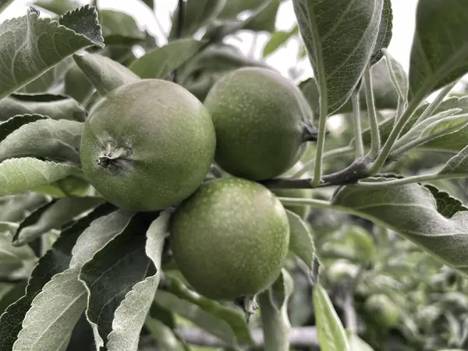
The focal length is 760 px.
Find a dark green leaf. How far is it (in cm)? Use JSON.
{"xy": [117, 274], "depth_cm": 26.0}
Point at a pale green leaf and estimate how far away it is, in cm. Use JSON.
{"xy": [54, 217], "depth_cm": 28.0}
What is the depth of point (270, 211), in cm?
26.3
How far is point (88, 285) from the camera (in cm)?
24.9
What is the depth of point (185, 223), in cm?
26.2
